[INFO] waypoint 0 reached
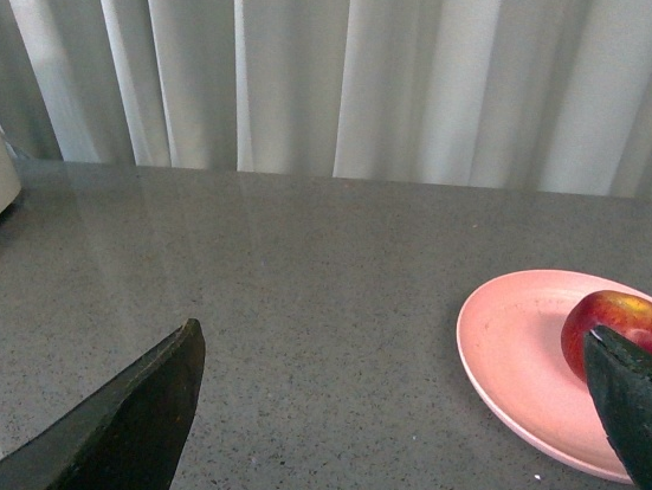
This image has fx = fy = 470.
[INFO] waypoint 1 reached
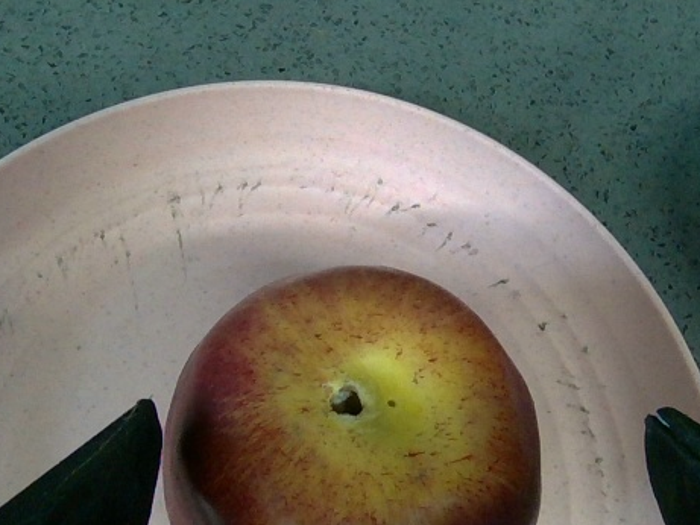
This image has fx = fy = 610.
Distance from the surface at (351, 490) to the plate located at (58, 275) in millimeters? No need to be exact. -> I get 122 mm.
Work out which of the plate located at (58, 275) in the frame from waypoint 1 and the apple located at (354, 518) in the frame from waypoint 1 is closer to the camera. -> The apple, I think.
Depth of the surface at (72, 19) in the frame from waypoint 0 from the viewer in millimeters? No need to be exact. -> The depth is 674 mm.
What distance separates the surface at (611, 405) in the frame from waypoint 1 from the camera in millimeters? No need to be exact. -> Around 170 mm.
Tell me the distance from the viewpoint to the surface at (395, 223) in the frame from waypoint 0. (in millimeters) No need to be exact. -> About 625 mm.
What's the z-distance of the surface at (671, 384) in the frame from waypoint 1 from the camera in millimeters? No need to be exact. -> The depth is 161 mm.
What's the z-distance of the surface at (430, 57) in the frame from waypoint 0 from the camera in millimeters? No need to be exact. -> Maybe 635 mm.
